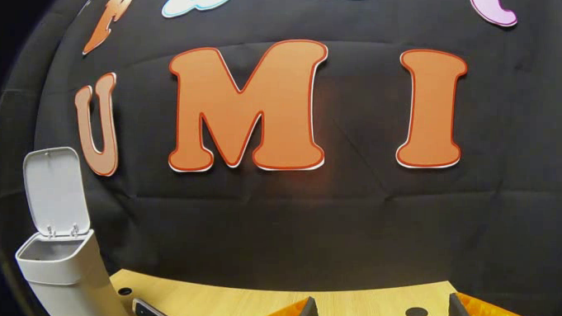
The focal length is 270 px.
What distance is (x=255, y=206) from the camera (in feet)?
1.939

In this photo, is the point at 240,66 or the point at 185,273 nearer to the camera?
the point at 240,66

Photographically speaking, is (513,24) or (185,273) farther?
(185,273)

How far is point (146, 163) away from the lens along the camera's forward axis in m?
0.627

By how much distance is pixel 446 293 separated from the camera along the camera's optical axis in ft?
1.605

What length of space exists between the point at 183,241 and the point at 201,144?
0.295m

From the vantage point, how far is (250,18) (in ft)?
1.778

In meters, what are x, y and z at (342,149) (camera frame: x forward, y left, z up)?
(0.535, -0.126, 0.020)

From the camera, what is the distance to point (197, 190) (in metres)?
0.610

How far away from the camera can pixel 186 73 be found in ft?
1.868

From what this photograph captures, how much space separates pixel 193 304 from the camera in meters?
0.580

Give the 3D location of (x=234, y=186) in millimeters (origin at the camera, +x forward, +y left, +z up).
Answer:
(591, 107, -68)

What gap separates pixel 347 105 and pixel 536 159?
49.9 cm

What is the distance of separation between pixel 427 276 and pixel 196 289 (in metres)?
0.661

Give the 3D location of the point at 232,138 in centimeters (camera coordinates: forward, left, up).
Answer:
(56.7, 10.8, 4.9)

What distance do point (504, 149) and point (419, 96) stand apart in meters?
0.271

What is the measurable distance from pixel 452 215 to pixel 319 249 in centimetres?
33.9

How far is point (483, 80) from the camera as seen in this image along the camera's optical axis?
45.3 centimetres

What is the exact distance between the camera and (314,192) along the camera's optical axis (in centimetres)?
56.1

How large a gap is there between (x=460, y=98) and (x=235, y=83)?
497 mm
